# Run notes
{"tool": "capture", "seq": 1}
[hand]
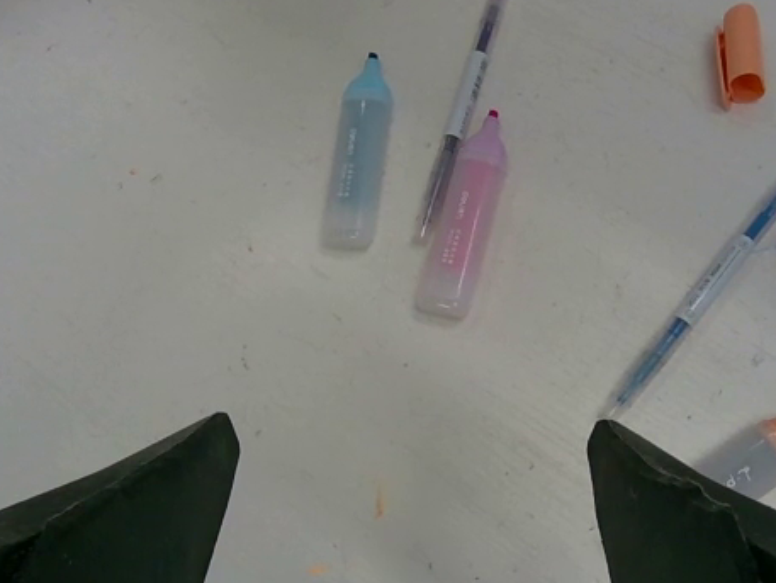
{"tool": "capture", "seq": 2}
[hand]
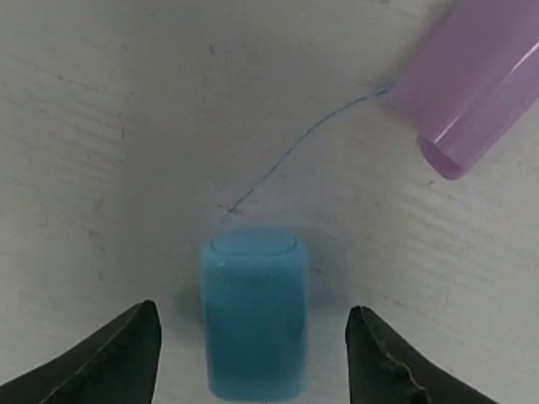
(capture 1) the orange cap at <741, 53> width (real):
2 cm
